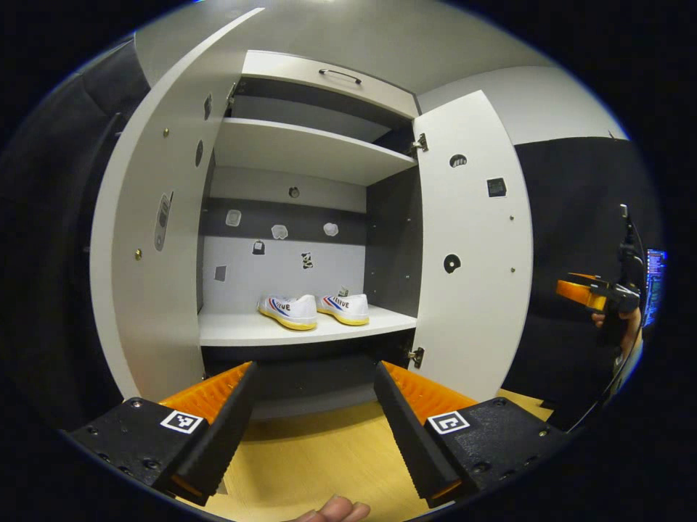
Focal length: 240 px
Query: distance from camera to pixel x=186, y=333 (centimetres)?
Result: About 22.2 cm from the camera.
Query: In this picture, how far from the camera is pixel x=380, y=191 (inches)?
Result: The depth is 26.5 in.
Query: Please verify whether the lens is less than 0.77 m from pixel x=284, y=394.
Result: yes
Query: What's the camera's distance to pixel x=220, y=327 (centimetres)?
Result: 35.9 cm or so.
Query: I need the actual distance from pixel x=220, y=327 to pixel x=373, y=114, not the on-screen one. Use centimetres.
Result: About 69.4 cm, straight-line.
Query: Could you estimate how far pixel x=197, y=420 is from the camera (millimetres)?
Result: It's roughly 56 mm from the lens.
